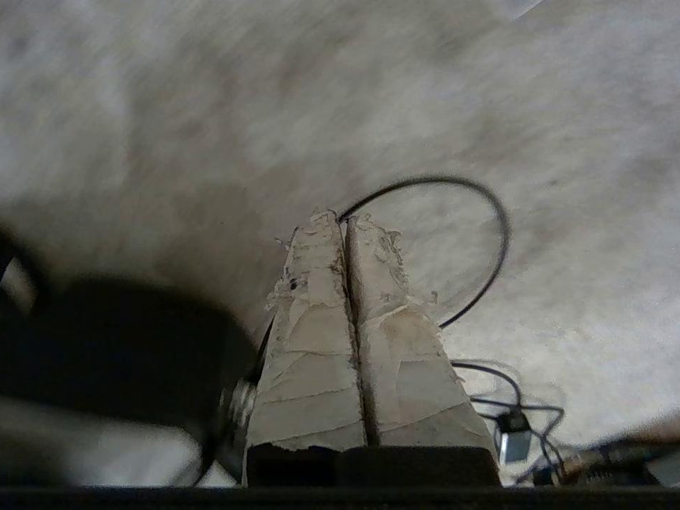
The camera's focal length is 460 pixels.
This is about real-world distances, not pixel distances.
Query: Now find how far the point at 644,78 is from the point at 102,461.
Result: 57.0 centimeters.
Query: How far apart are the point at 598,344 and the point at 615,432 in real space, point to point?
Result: 29.1 centimeters.
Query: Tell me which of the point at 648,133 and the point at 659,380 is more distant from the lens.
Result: The point at 659,380.
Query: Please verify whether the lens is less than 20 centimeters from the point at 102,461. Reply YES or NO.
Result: NO.
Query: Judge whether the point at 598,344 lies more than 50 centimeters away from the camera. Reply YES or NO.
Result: YES.
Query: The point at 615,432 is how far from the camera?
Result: 88.2 centimeters.
